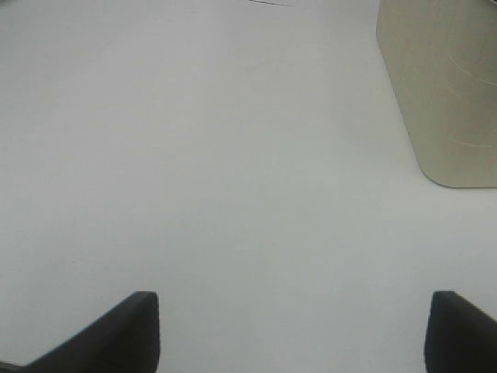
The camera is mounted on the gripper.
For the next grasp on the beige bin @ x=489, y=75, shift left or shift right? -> I'd say right.
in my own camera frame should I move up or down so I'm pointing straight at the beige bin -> Up.
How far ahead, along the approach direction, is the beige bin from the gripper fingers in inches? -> The beige bin is 10.6 inches ahead.
